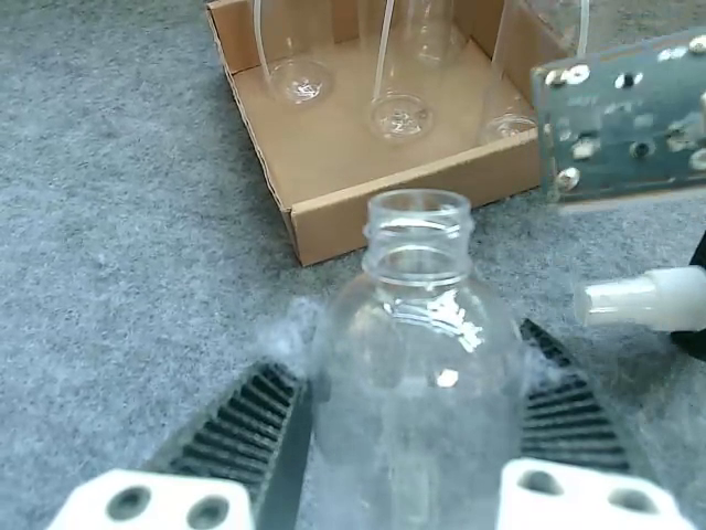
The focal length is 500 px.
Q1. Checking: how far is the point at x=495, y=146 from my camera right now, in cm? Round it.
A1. 20 centimetres.

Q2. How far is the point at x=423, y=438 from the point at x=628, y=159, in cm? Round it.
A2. 9 centimetres.

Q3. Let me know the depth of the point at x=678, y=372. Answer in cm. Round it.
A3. 19 centimetres.

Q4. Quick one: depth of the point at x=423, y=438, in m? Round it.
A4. 0.09 metres.

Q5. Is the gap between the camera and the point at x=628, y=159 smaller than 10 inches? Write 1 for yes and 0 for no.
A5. 1

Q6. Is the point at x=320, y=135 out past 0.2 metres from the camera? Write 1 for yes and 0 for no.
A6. 1

